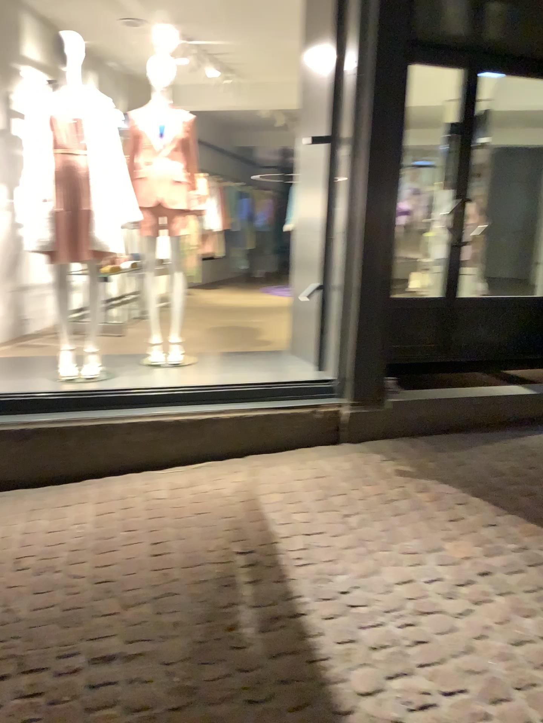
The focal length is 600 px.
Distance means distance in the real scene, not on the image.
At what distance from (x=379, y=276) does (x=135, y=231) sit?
152cm

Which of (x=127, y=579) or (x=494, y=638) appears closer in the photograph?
(x=494, y=638)

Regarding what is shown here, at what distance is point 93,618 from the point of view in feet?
6.74

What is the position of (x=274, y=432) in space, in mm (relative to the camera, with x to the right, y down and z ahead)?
(23, 452, 3447)

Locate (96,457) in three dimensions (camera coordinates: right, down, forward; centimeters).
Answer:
(-92, 55, 317)

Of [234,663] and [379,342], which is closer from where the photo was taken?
[234,663]

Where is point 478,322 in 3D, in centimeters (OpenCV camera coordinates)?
(160, -24, 462)

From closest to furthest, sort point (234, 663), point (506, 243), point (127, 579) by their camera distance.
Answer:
point (234, 663), point (127, 579), point (506, 243)

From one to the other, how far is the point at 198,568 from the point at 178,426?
1.06 m

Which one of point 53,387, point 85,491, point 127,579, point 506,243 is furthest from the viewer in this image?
point 506,243

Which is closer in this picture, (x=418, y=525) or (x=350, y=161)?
(x=418, y=525)

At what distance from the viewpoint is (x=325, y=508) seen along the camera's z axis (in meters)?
2.78

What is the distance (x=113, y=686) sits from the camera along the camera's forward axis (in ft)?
5.79

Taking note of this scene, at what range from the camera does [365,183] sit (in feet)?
11.3

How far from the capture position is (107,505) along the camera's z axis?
9.32ft

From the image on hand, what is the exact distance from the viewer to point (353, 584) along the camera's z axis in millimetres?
2195

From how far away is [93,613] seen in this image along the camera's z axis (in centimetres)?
208

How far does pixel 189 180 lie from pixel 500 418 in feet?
7.84

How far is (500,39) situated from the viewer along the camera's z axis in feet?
12.2

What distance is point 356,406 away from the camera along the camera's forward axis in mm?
3602

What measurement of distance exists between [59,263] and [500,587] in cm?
269

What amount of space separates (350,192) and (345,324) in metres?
0.78

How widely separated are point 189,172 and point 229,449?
5.62 feet
